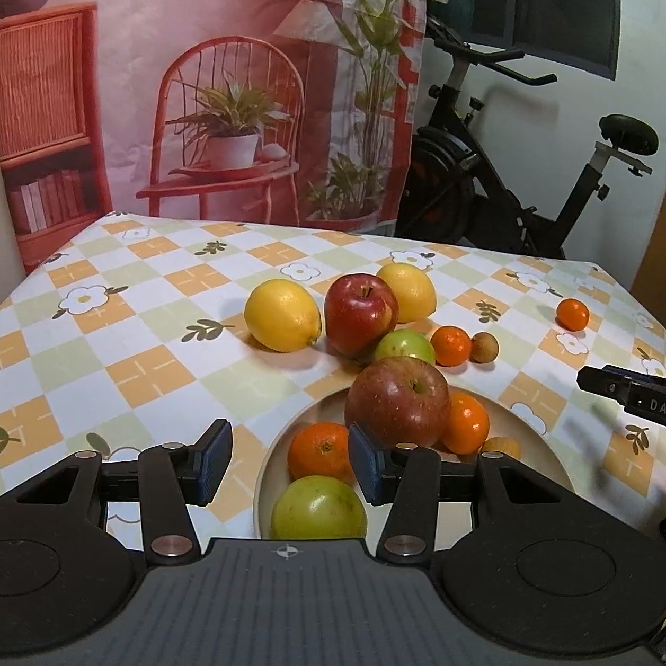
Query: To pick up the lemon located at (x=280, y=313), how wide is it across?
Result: approximately 0.056 m
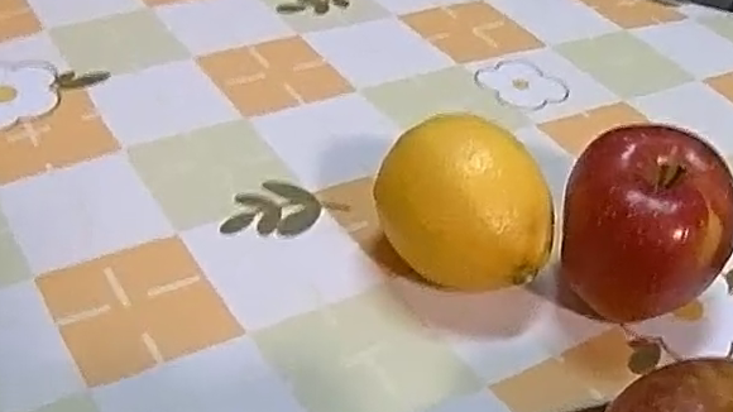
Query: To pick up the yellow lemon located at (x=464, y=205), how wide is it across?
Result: approximately 0.057 m
